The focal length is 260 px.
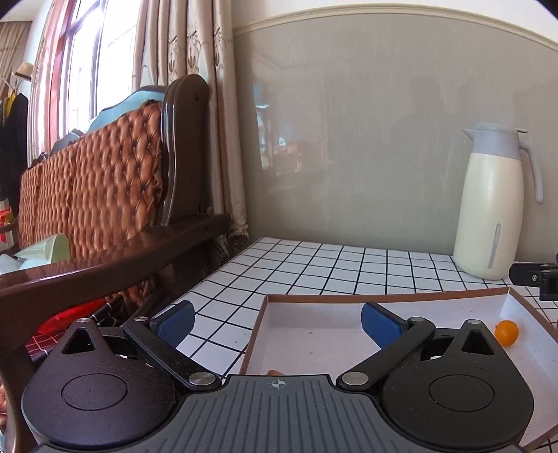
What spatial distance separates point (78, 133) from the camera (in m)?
0.737

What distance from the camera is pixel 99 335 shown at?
0.235ft

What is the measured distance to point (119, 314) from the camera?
0.499m

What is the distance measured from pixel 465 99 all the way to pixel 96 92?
5.064 feet

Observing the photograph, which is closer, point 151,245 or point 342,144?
point 151,245

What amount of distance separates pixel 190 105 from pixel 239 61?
0.194 metres

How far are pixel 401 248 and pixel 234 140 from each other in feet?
1.514

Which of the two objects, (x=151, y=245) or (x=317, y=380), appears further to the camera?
(x=151, y=245)

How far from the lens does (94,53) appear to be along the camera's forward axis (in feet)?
2.813

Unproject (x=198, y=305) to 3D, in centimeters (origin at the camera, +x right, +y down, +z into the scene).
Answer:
(-11.6, 9.2, 35.4)

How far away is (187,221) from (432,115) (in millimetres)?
562

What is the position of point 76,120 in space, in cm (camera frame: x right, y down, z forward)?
(-140.4, -83.2, 125.9)

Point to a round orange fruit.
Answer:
[506, 333]

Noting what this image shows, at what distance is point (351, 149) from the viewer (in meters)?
0.531

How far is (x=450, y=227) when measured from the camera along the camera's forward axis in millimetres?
487

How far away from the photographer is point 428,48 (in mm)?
381

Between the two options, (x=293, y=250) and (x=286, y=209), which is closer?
(x=293, y=250)

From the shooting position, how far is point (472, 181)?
0.354m
